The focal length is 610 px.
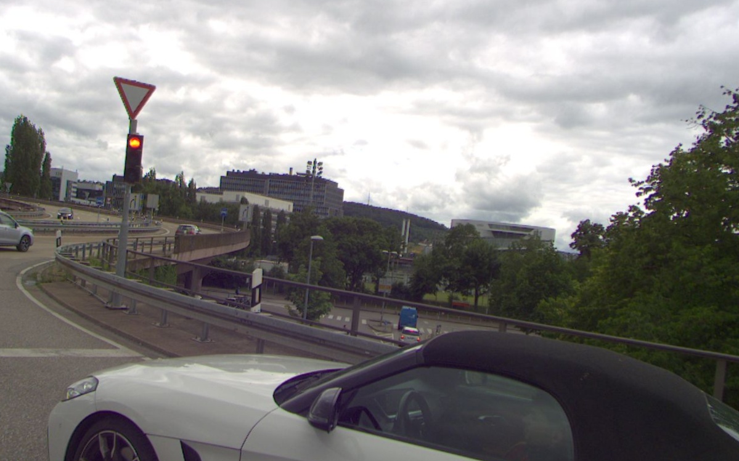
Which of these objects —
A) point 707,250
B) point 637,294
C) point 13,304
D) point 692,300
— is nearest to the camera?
point 13,304

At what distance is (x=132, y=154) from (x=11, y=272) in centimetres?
880

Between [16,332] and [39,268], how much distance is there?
12934 mm

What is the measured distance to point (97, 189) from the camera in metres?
49.5

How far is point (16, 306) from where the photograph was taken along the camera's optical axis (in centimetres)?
1032

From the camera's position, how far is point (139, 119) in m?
13.5

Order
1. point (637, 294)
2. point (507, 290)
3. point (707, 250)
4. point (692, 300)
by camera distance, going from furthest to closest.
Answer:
point (507, 290) → point (637, 294) → point (692, 300) → point (707, 250)

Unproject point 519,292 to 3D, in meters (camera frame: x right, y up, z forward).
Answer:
(12.69, -5.14, 54.21)

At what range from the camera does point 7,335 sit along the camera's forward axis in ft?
25.0

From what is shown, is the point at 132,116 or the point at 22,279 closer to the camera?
the point at 132,116

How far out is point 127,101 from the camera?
11.4 metres

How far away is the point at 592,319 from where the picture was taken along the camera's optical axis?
23.4 metres

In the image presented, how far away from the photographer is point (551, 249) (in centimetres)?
5528

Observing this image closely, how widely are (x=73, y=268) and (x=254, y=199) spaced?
46.6 metres

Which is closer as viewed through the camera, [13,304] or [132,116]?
[13,304]

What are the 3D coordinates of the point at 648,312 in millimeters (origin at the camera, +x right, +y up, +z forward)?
(7493, -2171, 17555)

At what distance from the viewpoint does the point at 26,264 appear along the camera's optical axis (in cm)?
1981

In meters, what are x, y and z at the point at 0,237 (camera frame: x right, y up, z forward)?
(-14.91, -0.23, 22.94)

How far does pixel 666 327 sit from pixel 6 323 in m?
14.6

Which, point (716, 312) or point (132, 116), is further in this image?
point (716, 312)

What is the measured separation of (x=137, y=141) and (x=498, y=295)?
54301 millimetres

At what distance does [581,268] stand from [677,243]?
57620 millimetres

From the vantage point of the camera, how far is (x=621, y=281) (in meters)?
24.0
